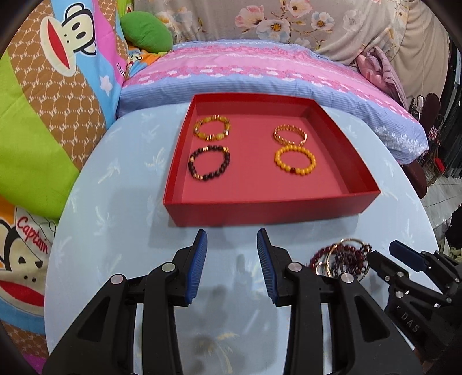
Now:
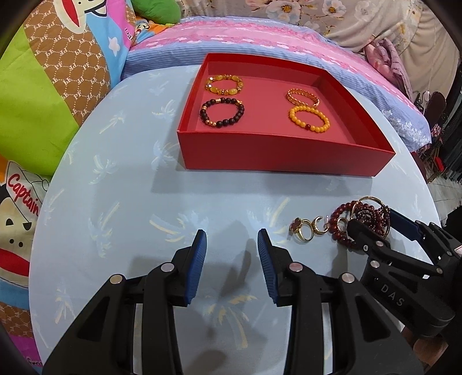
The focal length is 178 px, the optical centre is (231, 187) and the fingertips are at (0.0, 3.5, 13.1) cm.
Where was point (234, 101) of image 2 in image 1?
[221, 149]
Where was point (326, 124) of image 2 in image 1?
[312, 164]
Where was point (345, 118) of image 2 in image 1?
[333, 151]
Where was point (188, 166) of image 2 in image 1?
[178, 224]
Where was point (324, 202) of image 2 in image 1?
[304, 249]
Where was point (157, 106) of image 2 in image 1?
[149, 155]
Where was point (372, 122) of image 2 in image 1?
[359, 159]
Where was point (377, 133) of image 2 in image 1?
[364, 171]
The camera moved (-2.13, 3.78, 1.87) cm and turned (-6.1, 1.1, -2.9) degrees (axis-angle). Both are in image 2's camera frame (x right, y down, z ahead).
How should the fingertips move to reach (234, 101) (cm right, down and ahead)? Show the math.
Same point in image 1: (221, 149)
Lens distortion: too large to triangulate
Depth ≈ 23.4 cm
Right of the camera ≈ 0.5 cm
Down from the camera ≈ -12.3 cm
From the fingertips = (right, down, depth) − fingertips = (0.5, -12.3, 23.4) − (0.0, 3.5, 13.1) = (0.5, -15.8, 10.3) cm
Would closing now pinch that exact spot? no
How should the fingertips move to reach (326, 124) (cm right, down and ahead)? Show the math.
Same point in image 1: (312, 164)
Lens distortion: too large to triangulate
Depth ≈ 22.1 cm
Right of the camera ≈ 13.9 cm
Down from the camera ≈ -9.2 cm
From the fingertips = (right, down, depth) − fingertips = (13.9, -9.2, 22.1) − (0.0, 3.5, 13.1) = (13.9, -12.7, 9.0) cm
Would closing now pinch that exact spot? no
